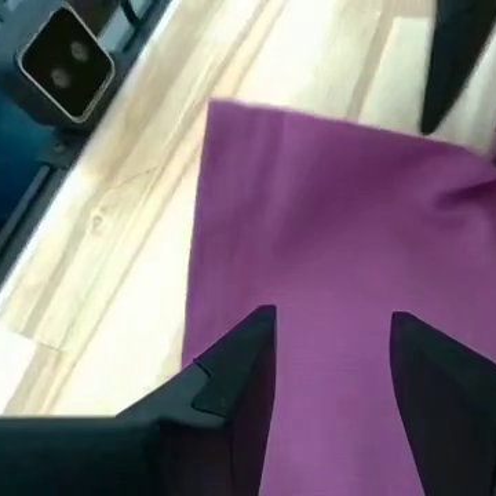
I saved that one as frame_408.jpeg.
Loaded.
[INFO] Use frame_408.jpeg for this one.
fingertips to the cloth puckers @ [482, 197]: 0.092m
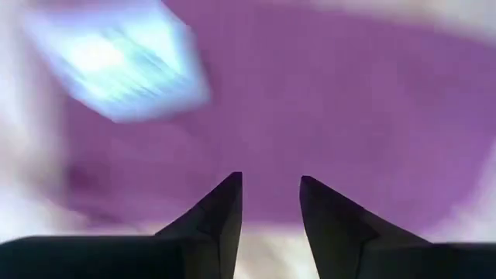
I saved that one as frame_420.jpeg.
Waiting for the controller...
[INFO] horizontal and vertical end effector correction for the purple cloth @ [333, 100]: 0.035m right, 0.029m up
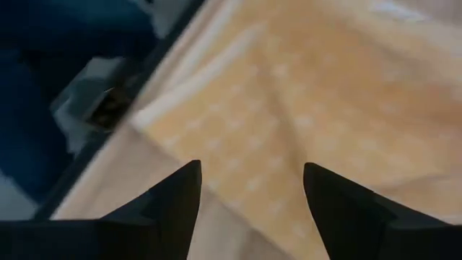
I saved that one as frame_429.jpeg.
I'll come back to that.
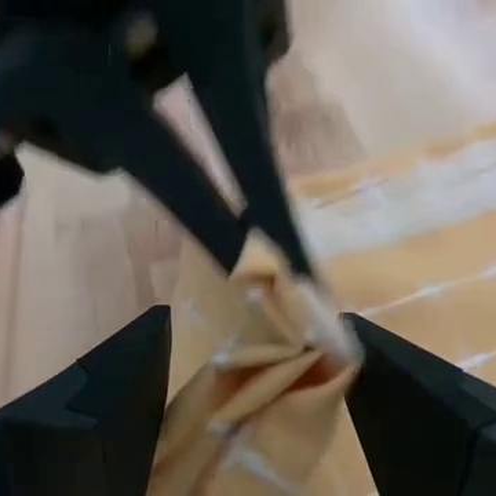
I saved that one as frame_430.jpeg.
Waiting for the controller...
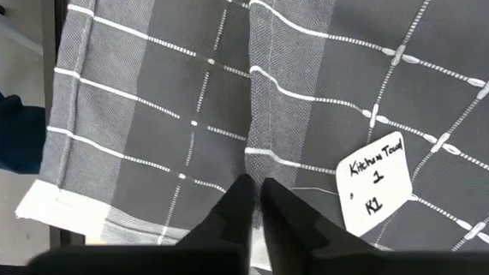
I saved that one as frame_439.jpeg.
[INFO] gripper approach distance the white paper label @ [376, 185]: 0.033m
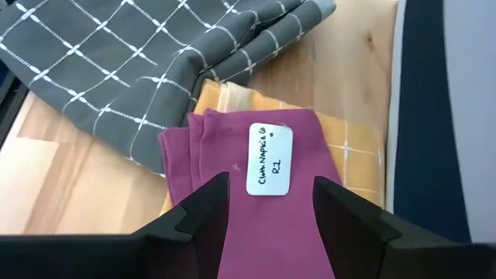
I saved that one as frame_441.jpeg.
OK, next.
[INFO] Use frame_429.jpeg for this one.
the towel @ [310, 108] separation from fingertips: 0.190m
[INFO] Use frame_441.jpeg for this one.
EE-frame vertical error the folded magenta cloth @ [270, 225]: 0.062m down
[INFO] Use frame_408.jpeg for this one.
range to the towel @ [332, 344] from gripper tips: 0.055m
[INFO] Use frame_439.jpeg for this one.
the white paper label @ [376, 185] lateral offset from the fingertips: 0.067m right
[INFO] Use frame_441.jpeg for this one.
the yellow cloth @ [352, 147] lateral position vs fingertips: 0.084m right
